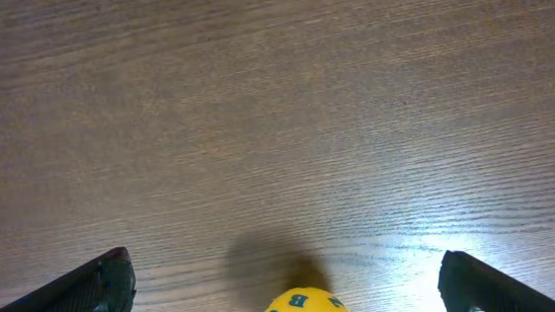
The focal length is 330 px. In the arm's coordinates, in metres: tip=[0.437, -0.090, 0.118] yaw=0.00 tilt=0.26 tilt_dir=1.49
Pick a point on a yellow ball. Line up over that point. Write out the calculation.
Yellow ball: pixel (306, 309)
Going straight down, the gripper lands at: (287, 166)
Error right in the picture ≈ 0.011 m
Error up in the picture ≈ -0.076 m
Picture right, in the arm's axes = (cos(yaw), sin(yaw)) = (cos(0.00), sin(0.00)) = (1.000, 0.000)
Picture up, in the arm's axes = (-sin(yaw), cos(yaw)) = (0.000, 1.000)
Move = error right × picture right + error up × picture up = 0.011 × (1.000, 0.000) + (-0.076) × (0.000, 1.000) = (0.011, -0.076) m
Goal = tip + move = (0.437, -0.090) + (0.011, -0.076) = (0.448, -0.166) m
Length of the move = √(0.011² + (-0.076)²) = 0.077 m
Lined up before the move (within 0.02 m)? 0.077 ≥ 0.02, so no
